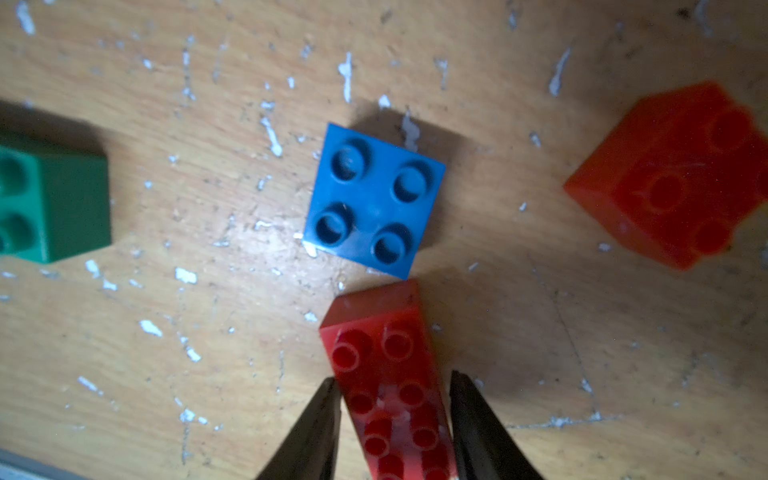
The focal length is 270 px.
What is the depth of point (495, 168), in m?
0.084
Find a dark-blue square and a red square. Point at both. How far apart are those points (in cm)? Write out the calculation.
Dark-blue square: at (373, 199), depth ≈ 7.3 cm
Red square: at (673, 175), depth ≈ 6.2 cm
Offset across the image ≈ 7.0 cm
Depth offset = 7.3 - 6.2 = 1.1 cm
Distance = sqrt(offset across the image^2 + depth offset^2) = sqrt(7.0^2 + 1.1^2) = 7.1 cm
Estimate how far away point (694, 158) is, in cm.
6.4
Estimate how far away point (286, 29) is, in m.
0.079
